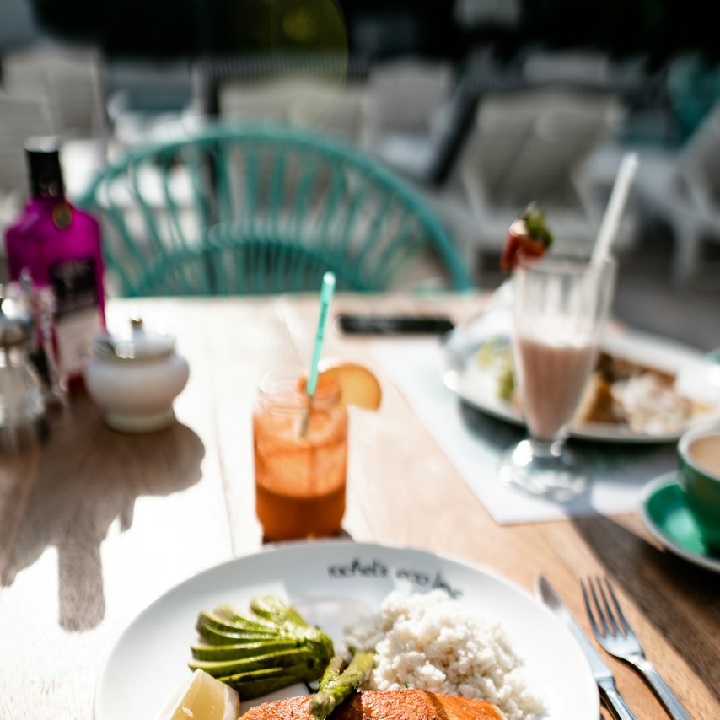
Query: Quick check: width of the pink bottle?
A) 15.4 centimeters B) 8.1 centimeters C) 55.9 centimeters D) 29.4 centimeters
Result: B
Query: Find the depth of the pink bottle.
A) 45.2 centimeters B) 97.9 centimeters
Result: B
Query: Please estimate the real-world length of the pink bottle, taking its longest visible dimension.
A) 11.1 centimeters B) 21.0 centimeters C) 39.7 centimeters D) 74.8 centimeters
Result: B
